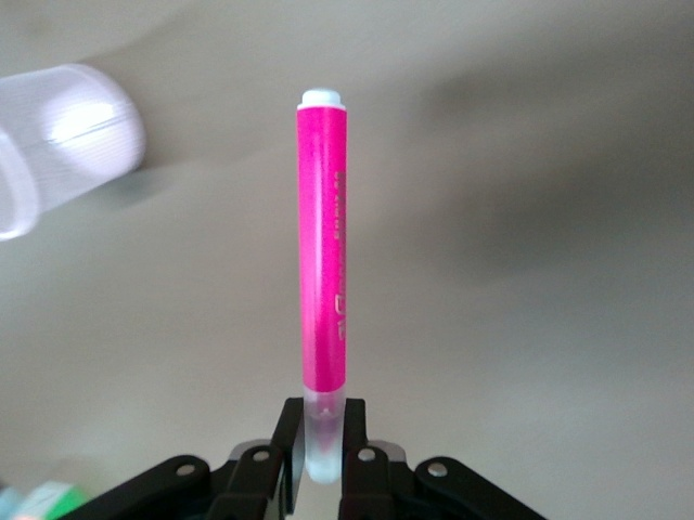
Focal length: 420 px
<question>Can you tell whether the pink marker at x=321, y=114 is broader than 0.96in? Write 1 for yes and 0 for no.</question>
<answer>0</answer>
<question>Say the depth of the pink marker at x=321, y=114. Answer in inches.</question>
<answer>The camera is 4.7in from the pink marker at x=321, y=114.</answer>
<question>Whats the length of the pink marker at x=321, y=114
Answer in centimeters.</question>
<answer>Probably 13.1cm.</answer>
